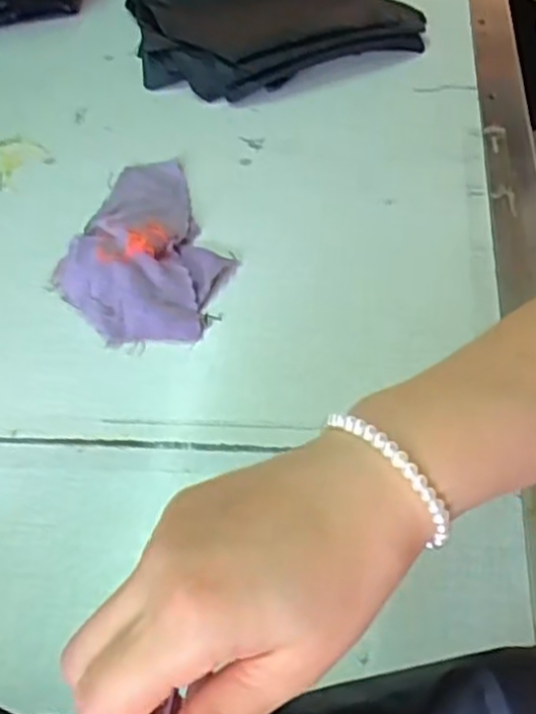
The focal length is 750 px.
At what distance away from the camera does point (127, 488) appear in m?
0.547

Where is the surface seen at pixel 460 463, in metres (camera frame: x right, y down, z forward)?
(0.061, 0.034, 0.236)

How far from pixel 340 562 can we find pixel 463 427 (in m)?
0.059

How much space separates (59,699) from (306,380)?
11.06 inches

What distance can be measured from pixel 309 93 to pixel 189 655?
0.776m

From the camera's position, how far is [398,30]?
89.7cm

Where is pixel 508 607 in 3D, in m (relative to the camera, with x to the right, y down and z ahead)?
(0.146, 0.152, 0.453)

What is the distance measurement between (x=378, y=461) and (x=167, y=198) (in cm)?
56.2

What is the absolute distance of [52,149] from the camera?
33.18 inches

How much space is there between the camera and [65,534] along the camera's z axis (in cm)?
52.7

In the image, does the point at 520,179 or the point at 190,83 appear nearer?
the point at 520,179

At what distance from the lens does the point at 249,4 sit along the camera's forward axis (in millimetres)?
1017

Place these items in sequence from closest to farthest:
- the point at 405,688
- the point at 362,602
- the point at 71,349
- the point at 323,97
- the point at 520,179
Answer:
the point at 362,602, the point at 405,688, the point at 71,349, the point at 520,179, the point at 323,97

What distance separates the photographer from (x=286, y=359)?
0.611 meters

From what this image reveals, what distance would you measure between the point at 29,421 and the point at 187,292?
0.169 metres

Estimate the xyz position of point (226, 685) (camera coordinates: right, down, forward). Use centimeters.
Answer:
(-1.2, 9.6, 22.2)

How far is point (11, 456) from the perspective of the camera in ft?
1.891

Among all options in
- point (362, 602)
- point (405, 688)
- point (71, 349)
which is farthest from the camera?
point (71, 349)

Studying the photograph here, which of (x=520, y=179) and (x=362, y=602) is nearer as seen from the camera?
(x=362, y=602)

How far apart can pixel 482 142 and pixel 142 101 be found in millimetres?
391

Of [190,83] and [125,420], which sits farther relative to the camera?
[190,83]

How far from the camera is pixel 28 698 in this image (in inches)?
17.68

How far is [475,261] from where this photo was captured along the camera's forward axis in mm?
657
